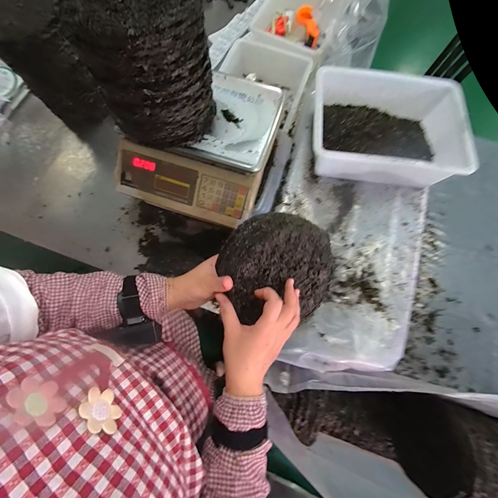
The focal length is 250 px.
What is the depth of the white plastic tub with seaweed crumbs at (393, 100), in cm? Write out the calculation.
Edges: (313, 122), (474, 138)
Physical size ≈ 41.5 cm
Size in pixels = sqrt((474 - 313)^2 + (138 - 122)^2) = 162 px
Depth = focal length * physical size / size in pixels = 250 * 41.5 / 162 = 64.0 cm
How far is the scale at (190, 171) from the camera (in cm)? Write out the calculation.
Edges: (218, 72), (176, 212)
Physical size ≈ 34.0 cm
Size in pixels = sqrt((218 - 176)^2 + (212 - 72)^2) = 146 px
Depth = focal length * physical size / size in pixels = 250 * 34.0 / 146 = 58.2 cm
